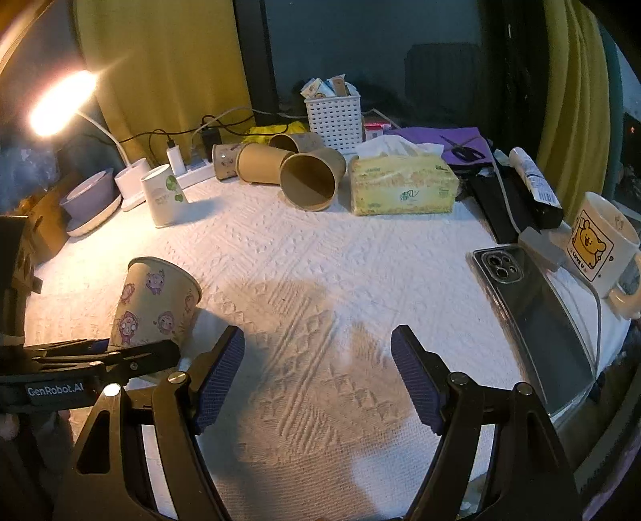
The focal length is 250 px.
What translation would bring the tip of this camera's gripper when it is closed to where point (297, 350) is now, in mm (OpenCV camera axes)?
(-15, 27, 39)

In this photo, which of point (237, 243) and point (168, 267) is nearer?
point (168, 267)

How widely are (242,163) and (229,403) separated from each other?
0.329m

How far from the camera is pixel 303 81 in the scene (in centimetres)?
48.0

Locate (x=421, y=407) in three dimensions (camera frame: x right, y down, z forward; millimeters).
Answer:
(38, 53, 73)

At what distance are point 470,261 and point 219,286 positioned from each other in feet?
0.801

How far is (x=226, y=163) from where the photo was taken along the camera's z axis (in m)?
0.392

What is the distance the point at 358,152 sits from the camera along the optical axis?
0.266 m

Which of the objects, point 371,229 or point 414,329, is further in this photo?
point 371,229

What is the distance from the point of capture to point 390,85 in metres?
0.564

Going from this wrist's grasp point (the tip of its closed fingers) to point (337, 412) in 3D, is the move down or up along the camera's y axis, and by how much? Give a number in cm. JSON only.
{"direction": "down", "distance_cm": 5.7}

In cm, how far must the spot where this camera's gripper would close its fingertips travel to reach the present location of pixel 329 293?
7.6

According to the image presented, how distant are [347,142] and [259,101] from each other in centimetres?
22.8

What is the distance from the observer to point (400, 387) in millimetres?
138

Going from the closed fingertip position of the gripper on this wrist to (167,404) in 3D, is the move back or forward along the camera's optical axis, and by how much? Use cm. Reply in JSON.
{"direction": "back", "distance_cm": 7.3}

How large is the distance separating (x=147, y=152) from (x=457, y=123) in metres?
1.027

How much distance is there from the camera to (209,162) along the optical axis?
0.451 m

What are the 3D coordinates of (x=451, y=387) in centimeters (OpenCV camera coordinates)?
(4.5, 4.2, 6.6)

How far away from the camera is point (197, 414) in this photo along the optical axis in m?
0.060

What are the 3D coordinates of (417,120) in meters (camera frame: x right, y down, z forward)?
(0.334, -0.467, 0.672)

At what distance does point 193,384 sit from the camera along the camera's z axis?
70 millimetres

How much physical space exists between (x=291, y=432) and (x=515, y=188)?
1.170 feet

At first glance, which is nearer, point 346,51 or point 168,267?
point 168,267

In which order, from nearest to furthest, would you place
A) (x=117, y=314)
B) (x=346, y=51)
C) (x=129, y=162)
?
(x=117, y=314) → (x=129, y=162) → (x=346, y=51)

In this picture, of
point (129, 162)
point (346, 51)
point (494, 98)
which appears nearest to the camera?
point (129, 162)

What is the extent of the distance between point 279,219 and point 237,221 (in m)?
0.058

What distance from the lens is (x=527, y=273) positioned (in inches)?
6.56
